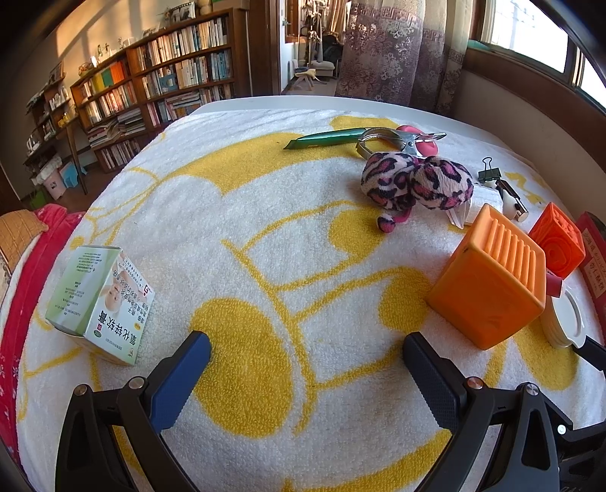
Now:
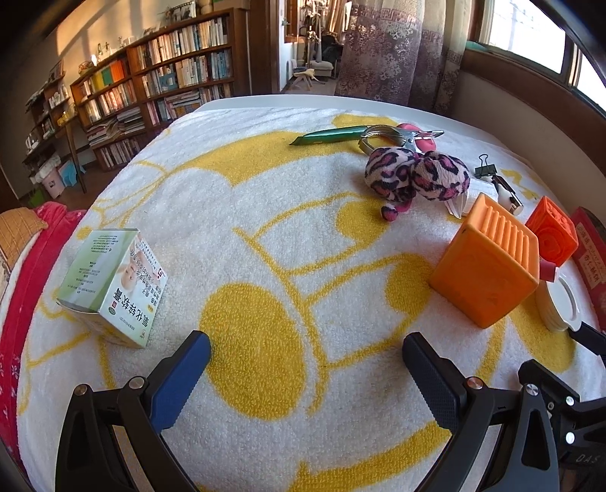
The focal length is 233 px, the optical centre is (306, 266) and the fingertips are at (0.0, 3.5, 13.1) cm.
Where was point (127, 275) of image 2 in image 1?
[112, 296]
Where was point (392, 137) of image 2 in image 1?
[392, 140]
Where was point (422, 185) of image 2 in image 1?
[421, 194]
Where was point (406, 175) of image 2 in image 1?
[404, 183]
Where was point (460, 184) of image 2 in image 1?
[463, 193]
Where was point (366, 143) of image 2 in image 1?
[363, 147]
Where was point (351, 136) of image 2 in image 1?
[348, 138]
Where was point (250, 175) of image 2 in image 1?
[241, 183]
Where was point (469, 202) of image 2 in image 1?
[472, 211]
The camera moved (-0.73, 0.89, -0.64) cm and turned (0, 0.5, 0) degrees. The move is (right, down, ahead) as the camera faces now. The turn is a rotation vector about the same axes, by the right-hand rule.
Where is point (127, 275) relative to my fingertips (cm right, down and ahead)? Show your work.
Match in image 1: (112, 296)
Lens distortion: too large to triangulate
Estimated depth ≈ 8.9 cm
Right of the camera ≈ -8.7 cm
Down from the camera ≈ 0.4 cm
Offset = (right, down, depth) - fingertips = (-8.7, 0.4, 8.9) - (0.0, 3.5, 13.1) = (-8.7, -3.1, -4.2) cm
Would the fingertips close on that exact spot? no
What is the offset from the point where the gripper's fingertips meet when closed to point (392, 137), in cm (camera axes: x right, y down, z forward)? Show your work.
Match in image 1: (392, 140)
Lens distortion: too large to triangulate
Estimated depth ≈ 23.2 cm
Right of the camera ≈ 10.3 cm
Down from the camera ≈ -15.3 cm
Offset = (right, down, depth) - fingertips = (10.3, -15.3, 23.2) - (0.0, 3.5, 13.1) = (10.3, -18.8, 10.1) cm
Would the fingertips close on that exact spot? no
